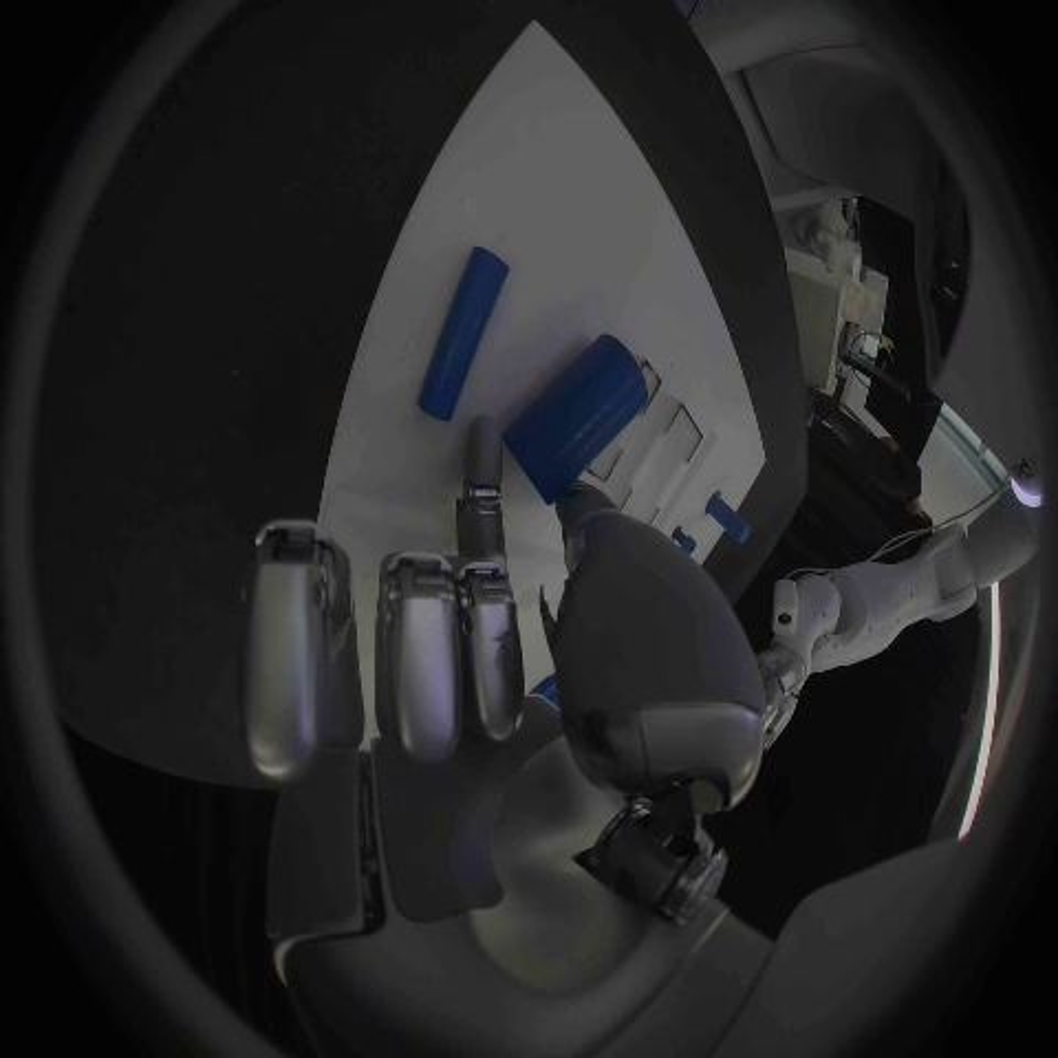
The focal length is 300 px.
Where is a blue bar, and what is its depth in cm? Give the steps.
Position in the image: (472, 307)
Edges: (430, 415), (492, 255)
Size in the image = sqrt((492 - 430)**2 + (415 - 255)**2) = 172 px
Actual size ~ 5.0 cm
Distance from the camera = focal length * actual size / size in the image = 300 * 5.0 / 172 = 8.7 cm
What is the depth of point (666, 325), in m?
0.139
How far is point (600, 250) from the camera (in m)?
0.107
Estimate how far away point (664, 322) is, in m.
0.138
